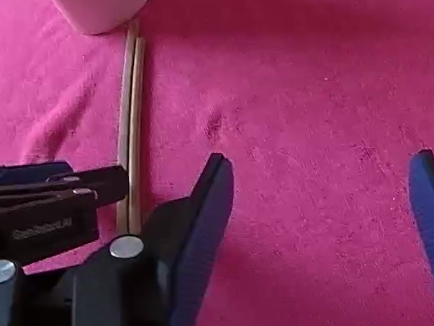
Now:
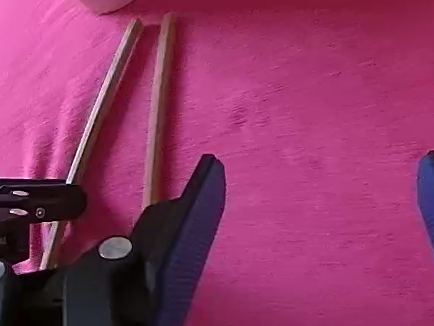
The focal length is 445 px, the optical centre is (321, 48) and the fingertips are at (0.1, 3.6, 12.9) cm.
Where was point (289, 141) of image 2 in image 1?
[260, 143]
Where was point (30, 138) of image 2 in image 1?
[23, 140]
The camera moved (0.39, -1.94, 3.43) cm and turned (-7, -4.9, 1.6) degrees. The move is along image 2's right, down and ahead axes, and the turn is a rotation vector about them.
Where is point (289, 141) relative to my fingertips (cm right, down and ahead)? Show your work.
In image 1: (260, 143)
Lens distortion: small
With the camera's turn undone = (260, 143) rotated by (7, 4.9, -1.6) degrees = (301, 88)
Parallax in y = 88 − 141 = -53 px
Pixels from centre = 88 − 48 = 40 px
Depth = (focal length × move down − pixels from centre × move ahead) / parallax = (445 × (-1.94) − 40 × 3.43) / (-53) = (-863.3 − 137.2) / (-53) = -1000.5 / (-53) = 18.9 cm
Right of the camera = (x − centre x) × depth / focal length = (289 − 321) × 18.9 / 445 = -1.4 cm
Down from the camera = (y − centre y) × depth / focal length = (141 − 48) × 18.9 / 445 = 3.9 cm
Offset = (right, down, depth) − fingertips = (-1.4, 3.9, 18.9) − (0.1, 3.6, 12.9) = (-1.5, 0.3, 6.0) cm
Is that point where the fingertips would close? no
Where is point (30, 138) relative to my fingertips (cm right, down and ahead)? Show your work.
In image 1: (23, 140)
Lens distortion: too large to triangulate
Estimated depth ≈ 22.6 cm
Right of the camera ≈ -17.8 cm
Down from the camera ≈ 5.5 cm
Offset = (right, down, depth) − fingertips = (-17.8, 5.5, 22.6) − (0.1, 3.6, 12.9) = (-17.9, 1.9, 9.7) cm
Is that point where the fingertips would close? no
